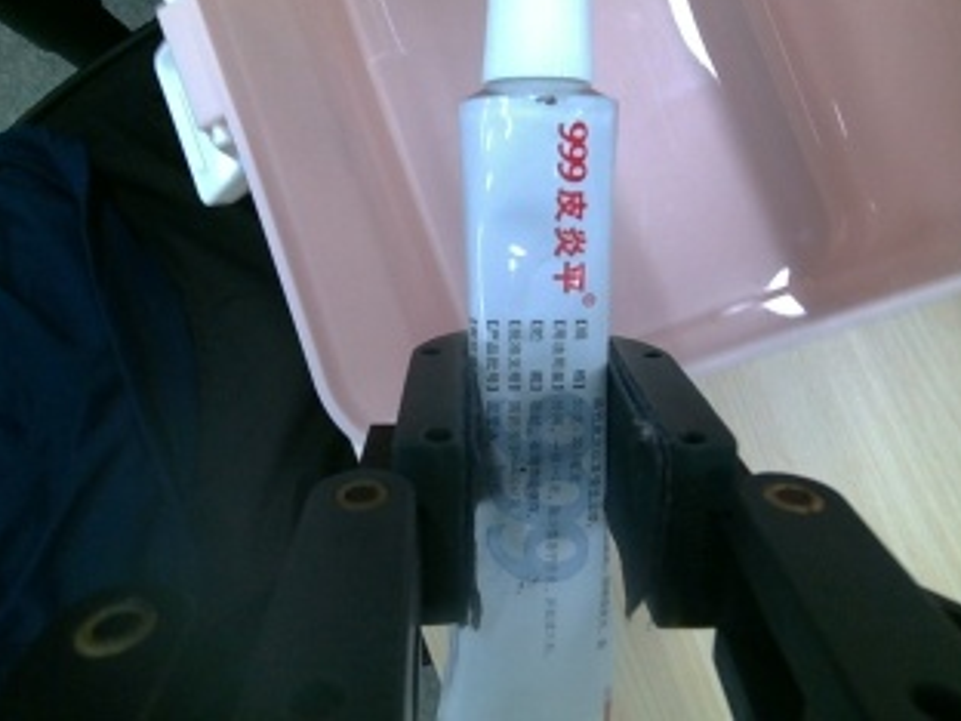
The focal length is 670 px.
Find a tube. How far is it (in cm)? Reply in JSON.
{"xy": [528, 670], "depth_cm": 11.0}
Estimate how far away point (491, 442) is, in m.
0.102
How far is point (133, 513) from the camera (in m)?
0.355
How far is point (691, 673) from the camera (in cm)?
26.6
